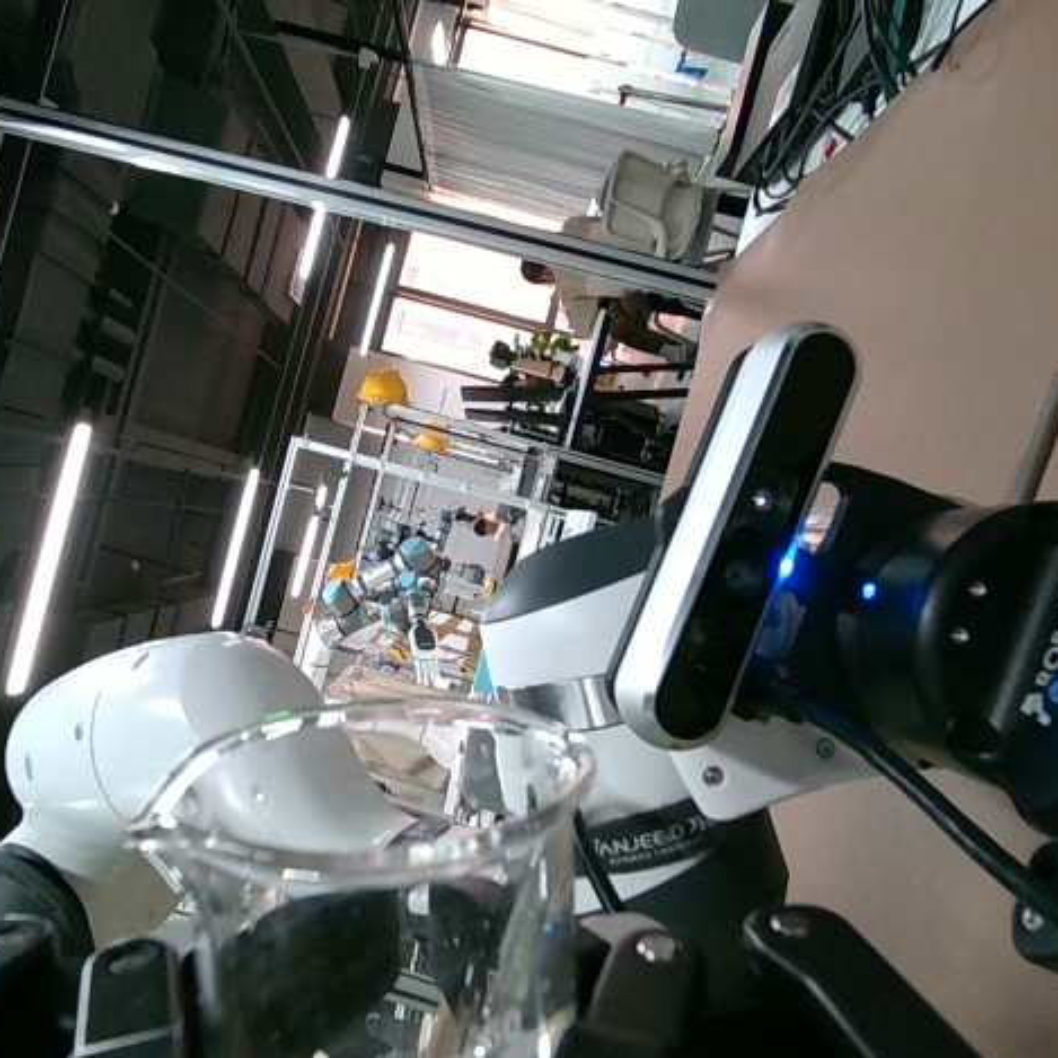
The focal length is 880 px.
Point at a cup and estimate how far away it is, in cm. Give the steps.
Location: (371, 856)
Opposite edges: (179, 891), (571, 891)
Size in pixels = 571 - 179 = 392 px
Real size ~ 4.7 cm
Depth = focal length * real size / size in pixels = 880 * 4.7 / 392 = 10.6 cm
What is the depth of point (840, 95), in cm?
86.7
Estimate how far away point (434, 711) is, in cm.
14.3
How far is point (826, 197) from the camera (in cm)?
87.5
